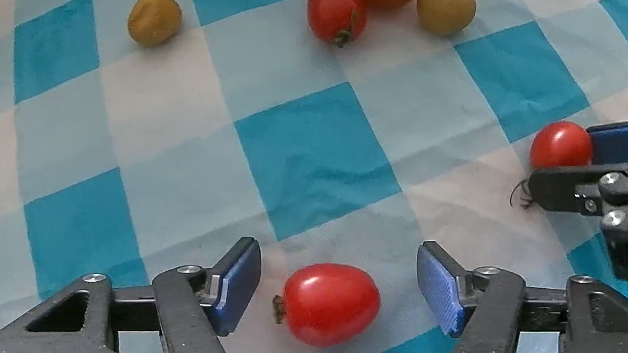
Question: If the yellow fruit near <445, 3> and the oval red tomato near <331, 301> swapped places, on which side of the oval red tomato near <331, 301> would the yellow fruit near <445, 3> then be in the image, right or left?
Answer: Left.

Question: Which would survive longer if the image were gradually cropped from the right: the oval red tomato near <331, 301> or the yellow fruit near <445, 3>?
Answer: The oval red tomato.

